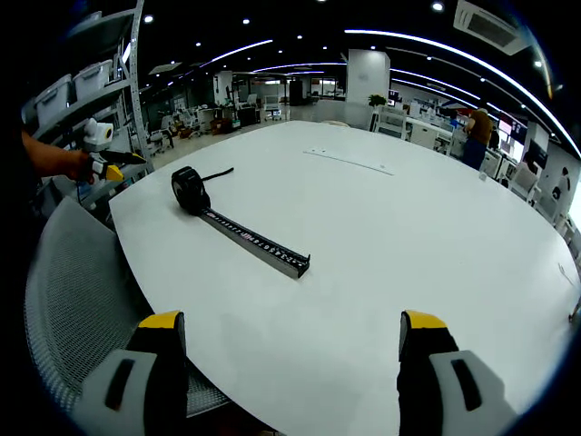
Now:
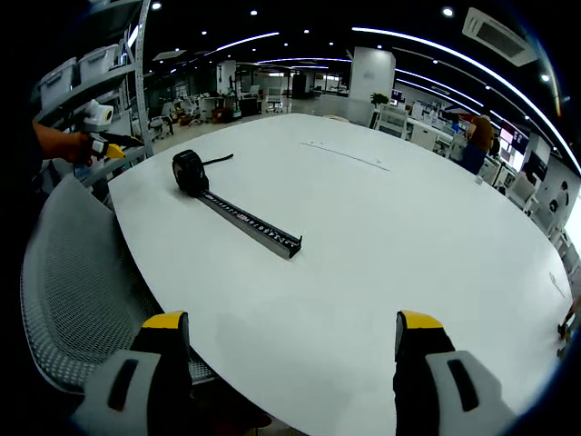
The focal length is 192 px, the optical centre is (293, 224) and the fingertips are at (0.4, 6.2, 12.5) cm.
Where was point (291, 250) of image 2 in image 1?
[299, 269]
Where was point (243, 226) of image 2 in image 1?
[248, 246]
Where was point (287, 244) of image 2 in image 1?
[294, 264]
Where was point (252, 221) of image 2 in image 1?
[257, 240]
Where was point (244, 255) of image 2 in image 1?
[250, 277]
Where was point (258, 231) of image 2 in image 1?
[263, 250]
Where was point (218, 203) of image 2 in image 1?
[220, 221]
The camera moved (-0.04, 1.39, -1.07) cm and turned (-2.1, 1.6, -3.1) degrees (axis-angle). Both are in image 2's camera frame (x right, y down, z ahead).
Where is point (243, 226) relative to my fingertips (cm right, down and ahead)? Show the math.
Same point in image 1: (248, 246)
Lens distortion: small
Corrected for the turn = (248, 246) rotated by (2.1, -1.6, 3.1) degrees = (242, 236)
Parallax in y = 236 - 226 = 10 px
Pixels from centre = 236 - 224 = 12 px
Depth = (focal length × move down - pixels from centre × move ahead) / parallax = (192 × 1.39 - 12 × (-1.07)) / 10 = (266.88 - (-12.84)) / 10 = 279.72 / 10 = 28.0 cm
Right of the camera ≈ -7.4 cm
Down from the camera ≈ 0.4 cm
Offset = (right, down, depth) - fingertips = (-7.4, 0.4, 28.0) - (0.4, 6.2, 12.5) = (-7.8, -5.8, 15.5) cm
Between the fingers? no
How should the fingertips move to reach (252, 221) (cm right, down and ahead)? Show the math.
Same point in image 1: (257, 240)
Lens distortion: small
Corrected for the turn = (257, 240) rotated by (2.1, -1.6, 3.1) degrees = (251, 231)
Parallax in y = 231 - 221 = 10 px
Pixels from centre = 231 - 224 = 7 px
Depth = (focal length × move down - pixels from centre × move ahead) / parallax = (192 × 1.39 - 7 × (-1.07)) / 10 = (266.88 - (-7.49)) / 10 = 274.37 / 10 = 27.4 cm
Right of the camera = (x - centre x) × depth / focal length = (252 - 293) × 27.4 / 192 = -5.9 cm
Down from the camera = (y - centre y) × depth / focal length = (221 - 224) × 27.4 / 192 = -0.4 cm
Offset = (right, down, depth) - fingertips = (-5.9, -0.4, 27.4) - (0.4, 6.2, 12.5) = (-6.3, -6.6, 14.9) cm
Between the fingers? no
